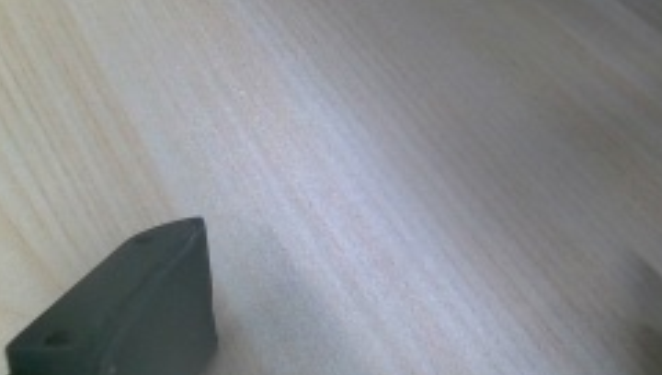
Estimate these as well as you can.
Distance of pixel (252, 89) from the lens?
About 13.3 centimetres
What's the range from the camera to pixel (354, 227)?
About 11.3 centimetres
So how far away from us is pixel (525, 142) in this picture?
About 11.8 centimetres
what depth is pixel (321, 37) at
About 13.9 centimetres
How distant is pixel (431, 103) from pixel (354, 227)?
About 3.3 centimetres
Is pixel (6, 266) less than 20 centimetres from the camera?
Yes
